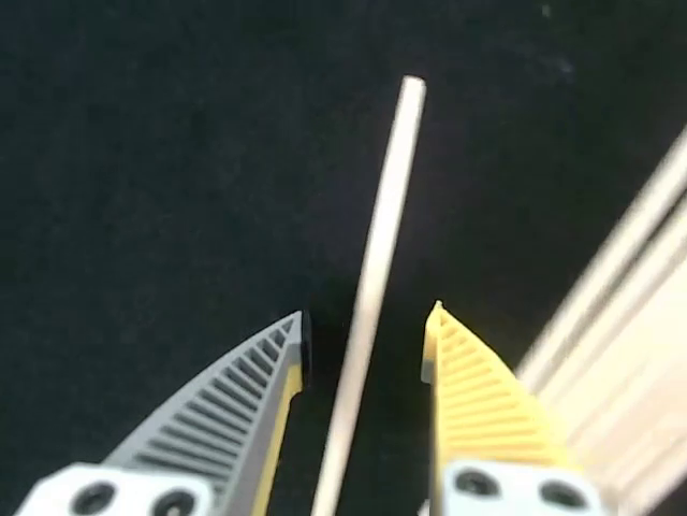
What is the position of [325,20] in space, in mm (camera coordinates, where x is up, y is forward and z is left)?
(51, 108, 1)

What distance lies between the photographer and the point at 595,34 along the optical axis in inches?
4.27

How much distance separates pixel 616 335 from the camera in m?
0.126

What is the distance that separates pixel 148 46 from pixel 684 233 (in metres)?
0.132

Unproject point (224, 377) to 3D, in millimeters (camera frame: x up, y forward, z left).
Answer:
(-26, 101, 22)

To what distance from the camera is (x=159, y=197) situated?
11.9 centimetres

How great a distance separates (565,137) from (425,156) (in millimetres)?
33

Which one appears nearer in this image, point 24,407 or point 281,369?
point 281,369

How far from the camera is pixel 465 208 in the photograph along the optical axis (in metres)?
0.120

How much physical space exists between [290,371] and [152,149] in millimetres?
61

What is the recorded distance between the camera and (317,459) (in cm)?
14.0

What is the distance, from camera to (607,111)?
0.113 meters

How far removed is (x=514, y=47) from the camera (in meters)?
0.109

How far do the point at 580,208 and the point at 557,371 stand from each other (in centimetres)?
4.3

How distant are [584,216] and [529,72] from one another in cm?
3.7

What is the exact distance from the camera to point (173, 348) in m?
0.131

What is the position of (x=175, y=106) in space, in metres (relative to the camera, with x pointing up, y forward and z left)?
(0.033, 0.113, 0.036)

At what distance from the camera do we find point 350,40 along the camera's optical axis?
10.9 centimetres

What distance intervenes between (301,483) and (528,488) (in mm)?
86
